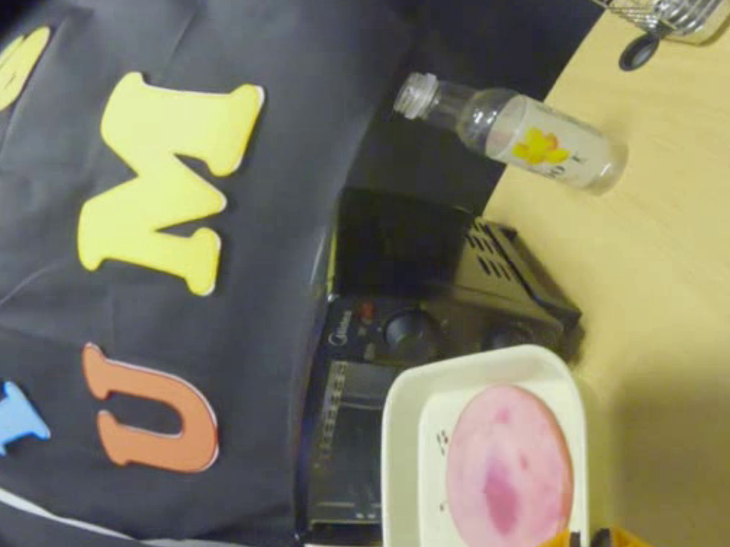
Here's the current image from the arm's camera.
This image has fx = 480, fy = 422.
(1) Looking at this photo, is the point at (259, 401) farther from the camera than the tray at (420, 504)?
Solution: Yes
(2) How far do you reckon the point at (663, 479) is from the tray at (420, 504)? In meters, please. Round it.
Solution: It's about 0.15m.
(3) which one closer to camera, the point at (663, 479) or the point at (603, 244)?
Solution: The point at (663, 479) is in front.
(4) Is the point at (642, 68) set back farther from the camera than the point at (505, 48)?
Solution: No
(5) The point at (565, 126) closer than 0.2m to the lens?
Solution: No
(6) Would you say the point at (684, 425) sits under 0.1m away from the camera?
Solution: No
